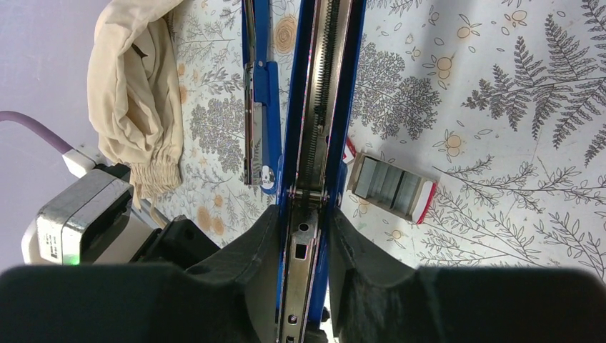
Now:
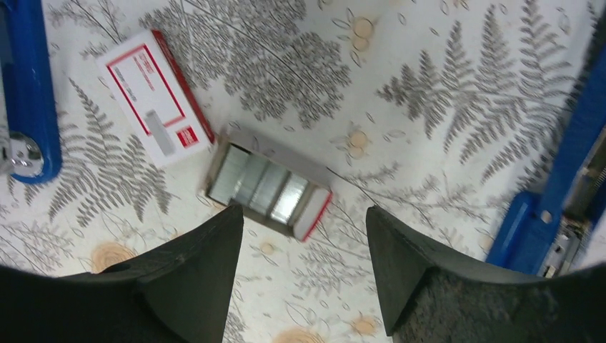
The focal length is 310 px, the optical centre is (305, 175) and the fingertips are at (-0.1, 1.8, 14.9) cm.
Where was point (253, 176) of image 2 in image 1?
[380, 177]
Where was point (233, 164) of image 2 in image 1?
[367, 170]
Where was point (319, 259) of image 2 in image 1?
[437, 244]
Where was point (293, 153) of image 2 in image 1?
[407, 158]
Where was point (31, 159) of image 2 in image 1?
[270, 179]
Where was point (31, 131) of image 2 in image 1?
[271, 164]
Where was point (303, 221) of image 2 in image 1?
[417, 209]
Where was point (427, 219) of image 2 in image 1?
[532, 204]
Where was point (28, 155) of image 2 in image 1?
[269, 177]
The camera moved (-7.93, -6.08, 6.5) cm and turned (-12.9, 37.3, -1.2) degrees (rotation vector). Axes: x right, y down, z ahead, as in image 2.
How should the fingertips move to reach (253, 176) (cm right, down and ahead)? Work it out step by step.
In image 1: (380, 177)
Lens distortion: small
Without the rotation = (380, 177) rotated by (12.9, -37.3, 1.2) degrees = (168, 101)
Parallax in x = 168 - 253 = -85 px
Pixels from centre = 168 - 305 = -137 px
Depth = (focal length * move right - pixels from centre * move ahead) / parallax = (310 * (-7.93) - (-137) * 6.5) / (-85) = (-2458.3 - (-890.5)) / (-85) = -1567.8 / (-85) = 18.4 cm
Right of the camera = (x - centre x) * depth / focal length = (253 - 305) * 18.4 / 310 = -3.1 cm
Down from the camera = (y - centre y) * depth / focal length = (176 - 175) * 18.4 / 310 = 0.1 cm
From the fingertips = (right, down, depth) - fingertips = (-3.1, 0.1, 18.4) - (-0.1, 1.8, 14.9) = (-3.0, -1.7, 3.5) cm
Between the fingers? no
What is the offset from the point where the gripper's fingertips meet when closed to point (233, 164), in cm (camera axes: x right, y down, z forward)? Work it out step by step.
In image 1: (367, 170)
Lens distortion: small
Without the rotation = (367, 170) rotated by (12.9, -37.3, 1.2) degrees = (152, 91)
Parallax in x = 152 - 233 = -81 px
Pixels from centre = 152 - 305 = -153 px
Depth = (focal length * move right - pixels from centre * move ahead) / parallax = (310 * (-7.93) - (-153) * 6.5) / (-81) = (-2458.3 - (-994.5)) / (-81) = -1463.8 / (-81) = 18.1 cm
Right of the camera = (x - centre x) * depth / focal length = (233 - 305) * 18.1 / 310 = -4.2 cm
Down from the camera = (y - centre y) * depth / focal length = (164 - 175) * 18.1 / 310 = -0.6 cm
From the fingertips = (right, down, depth) - fingertips = (-4.2, -0.6, 18.1) - (-0.1, 1.8, 14.9) = (-4.1, -2.4, 3.2) cm
Between the fingers? no
